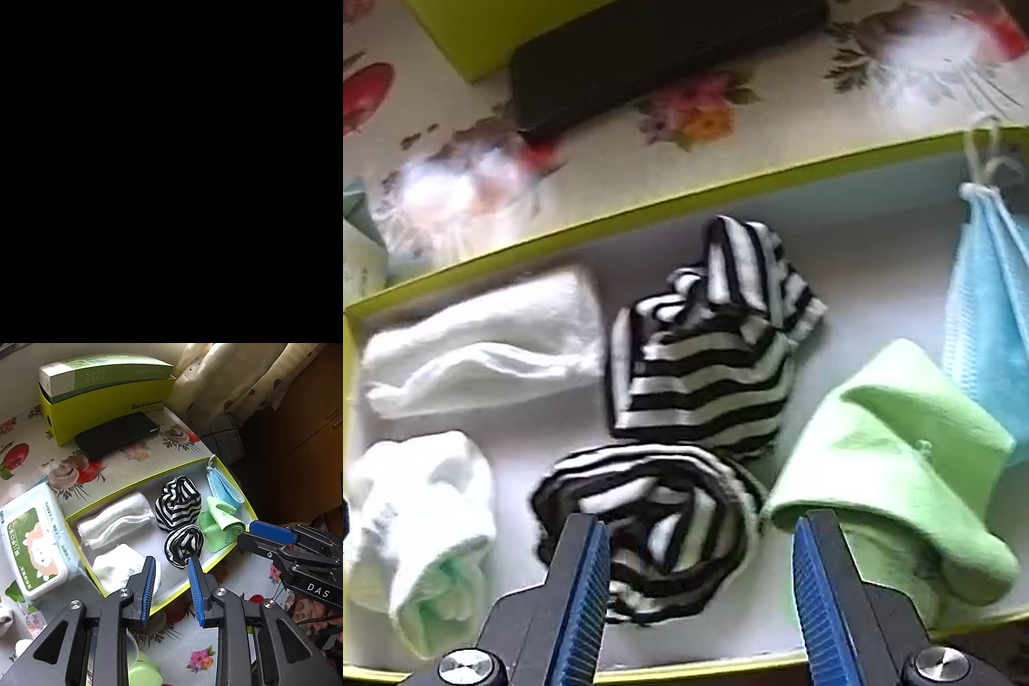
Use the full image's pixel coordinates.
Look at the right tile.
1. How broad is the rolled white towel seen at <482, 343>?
4.4 centimetres
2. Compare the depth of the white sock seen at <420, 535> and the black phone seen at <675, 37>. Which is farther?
The black phone
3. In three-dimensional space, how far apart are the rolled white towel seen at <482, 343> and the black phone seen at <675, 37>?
17.6 centimetres
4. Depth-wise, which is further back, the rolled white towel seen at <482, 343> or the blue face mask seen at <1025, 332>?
The rolled white towel
